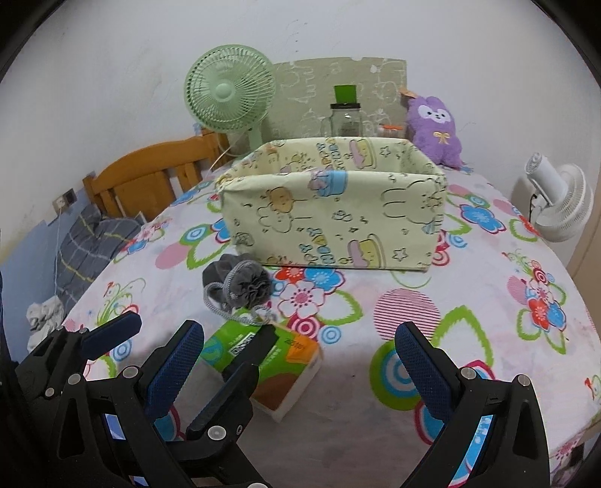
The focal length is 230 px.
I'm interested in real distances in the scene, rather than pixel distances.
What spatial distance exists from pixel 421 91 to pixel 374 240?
59.3 centimetres

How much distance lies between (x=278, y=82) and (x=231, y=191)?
1.857 ft

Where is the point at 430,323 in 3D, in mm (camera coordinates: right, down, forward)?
(106, 54, 160)

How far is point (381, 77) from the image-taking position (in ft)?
1.514

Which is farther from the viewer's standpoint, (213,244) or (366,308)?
(213,244)

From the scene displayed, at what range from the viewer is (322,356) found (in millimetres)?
152

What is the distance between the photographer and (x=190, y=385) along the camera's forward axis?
142 millimetres

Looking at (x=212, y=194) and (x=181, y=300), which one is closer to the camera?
(x=181, y=300)

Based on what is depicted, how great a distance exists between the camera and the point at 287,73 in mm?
503

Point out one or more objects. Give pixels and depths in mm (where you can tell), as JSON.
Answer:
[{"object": "green lid", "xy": [345, 94], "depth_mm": 420}, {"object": "purple plush toy", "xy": [438, 131], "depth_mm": 419}, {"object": "green desk fan", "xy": [229, 101], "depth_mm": 385}, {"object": "white fan", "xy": [560, 203]}, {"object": "grey drawstring pouch", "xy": [241, 281], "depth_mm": 179}, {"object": "pale yellow cartoon-print fabric box", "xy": [334, 210], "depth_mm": 179}]

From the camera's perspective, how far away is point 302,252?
215 millimetres

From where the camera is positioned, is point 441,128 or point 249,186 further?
point 441,128

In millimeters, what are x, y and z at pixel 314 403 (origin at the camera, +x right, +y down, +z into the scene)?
(10, 94, 128)

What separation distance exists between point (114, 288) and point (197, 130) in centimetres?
61.8

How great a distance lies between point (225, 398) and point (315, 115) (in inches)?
27.00

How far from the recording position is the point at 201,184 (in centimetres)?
51.2

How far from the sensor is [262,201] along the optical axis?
184mm

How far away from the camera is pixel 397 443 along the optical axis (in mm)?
95
